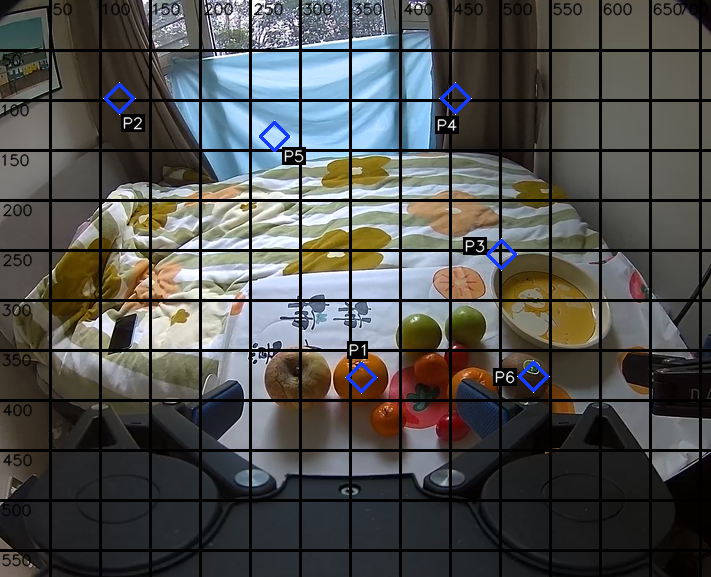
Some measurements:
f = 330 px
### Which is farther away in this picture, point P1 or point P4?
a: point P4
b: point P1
a: point P4

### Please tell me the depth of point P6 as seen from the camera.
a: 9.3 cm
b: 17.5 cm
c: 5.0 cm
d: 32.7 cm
d: 32.7 cm

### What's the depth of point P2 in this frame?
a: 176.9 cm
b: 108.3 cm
b: 108.3 cm

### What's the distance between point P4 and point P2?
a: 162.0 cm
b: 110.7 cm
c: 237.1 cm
a: 162.0 cm

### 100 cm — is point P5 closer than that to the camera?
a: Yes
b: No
b: No

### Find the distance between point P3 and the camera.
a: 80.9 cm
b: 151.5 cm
a: 80.9 cm

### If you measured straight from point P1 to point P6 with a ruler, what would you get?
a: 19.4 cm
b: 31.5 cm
a: 19.4 cm

